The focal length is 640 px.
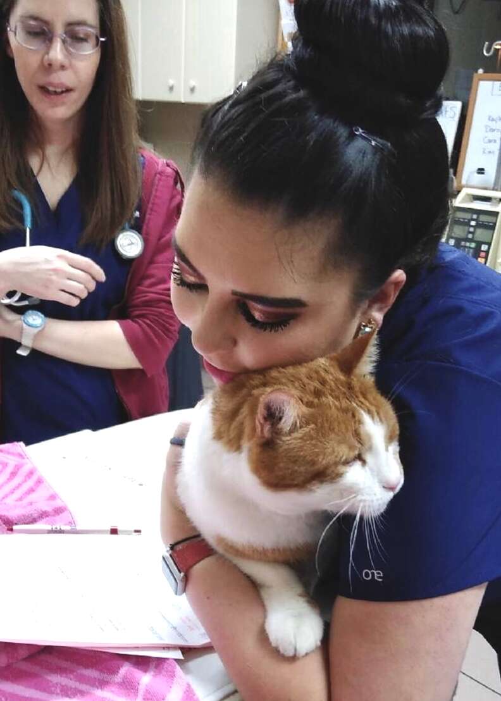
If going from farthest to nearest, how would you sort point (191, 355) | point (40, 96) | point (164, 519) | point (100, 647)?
point (191, 355)
point (40, 96)
point (164, 519)
point (100, 647)

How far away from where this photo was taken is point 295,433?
0.68 meters

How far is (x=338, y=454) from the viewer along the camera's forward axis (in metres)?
0.69

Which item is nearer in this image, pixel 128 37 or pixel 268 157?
pixel 268 157

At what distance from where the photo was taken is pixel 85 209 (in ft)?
4.55

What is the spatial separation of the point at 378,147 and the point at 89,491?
2.36ft

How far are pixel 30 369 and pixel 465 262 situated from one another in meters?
0.98

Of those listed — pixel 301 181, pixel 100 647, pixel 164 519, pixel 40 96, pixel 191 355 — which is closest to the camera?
pixel 301 181

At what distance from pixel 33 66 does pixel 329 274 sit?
998 mm

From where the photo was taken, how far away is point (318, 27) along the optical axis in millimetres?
636

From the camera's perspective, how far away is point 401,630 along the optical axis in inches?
23.6

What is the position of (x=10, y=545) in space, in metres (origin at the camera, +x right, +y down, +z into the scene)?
(-0.33, 0.27, 0.88)

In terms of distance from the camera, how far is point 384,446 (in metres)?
0.68

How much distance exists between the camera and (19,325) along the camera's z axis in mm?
1336

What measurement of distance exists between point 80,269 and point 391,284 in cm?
79

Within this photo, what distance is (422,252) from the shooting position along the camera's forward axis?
2.35 feet

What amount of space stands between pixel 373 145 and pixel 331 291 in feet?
0.49

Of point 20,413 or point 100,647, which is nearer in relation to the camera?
point 100,647

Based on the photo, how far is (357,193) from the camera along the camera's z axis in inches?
24.3

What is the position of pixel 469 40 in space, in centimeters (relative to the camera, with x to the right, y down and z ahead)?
(81, -115, 236)

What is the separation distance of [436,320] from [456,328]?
2 centimetres

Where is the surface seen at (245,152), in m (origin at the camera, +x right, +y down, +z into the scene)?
(-0.01, -0.20, 0.63)
